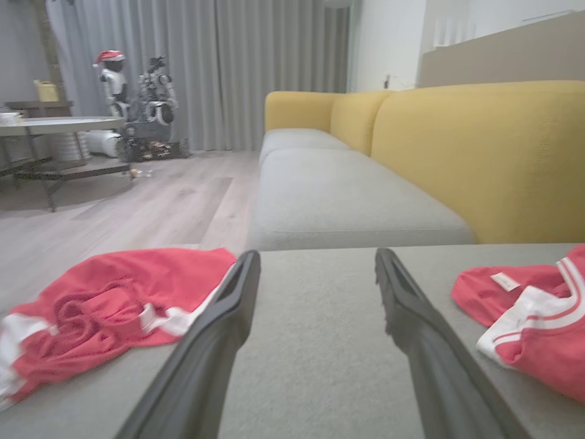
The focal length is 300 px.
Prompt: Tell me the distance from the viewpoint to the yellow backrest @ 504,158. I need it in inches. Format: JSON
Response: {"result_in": 26.5}

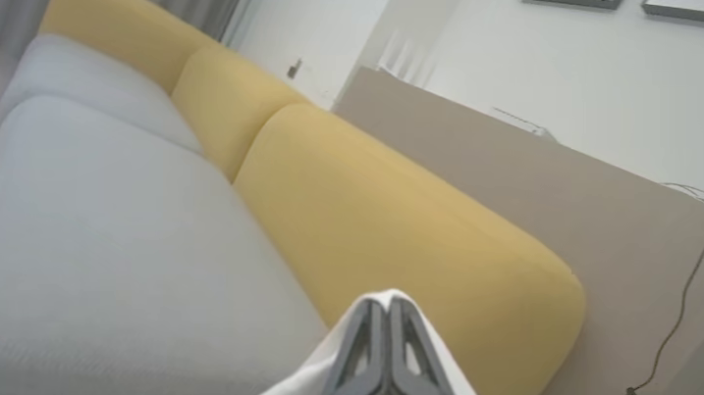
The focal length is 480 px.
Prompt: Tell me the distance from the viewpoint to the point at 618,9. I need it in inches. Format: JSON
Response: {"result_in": 57.9}

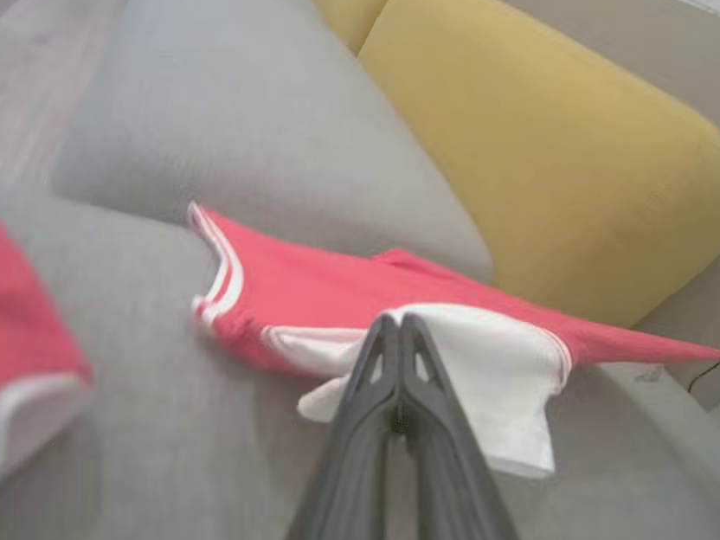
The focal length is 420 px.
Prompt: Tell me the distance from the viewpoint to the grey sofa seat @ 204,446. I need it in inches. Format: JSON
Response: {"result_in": 6.6}

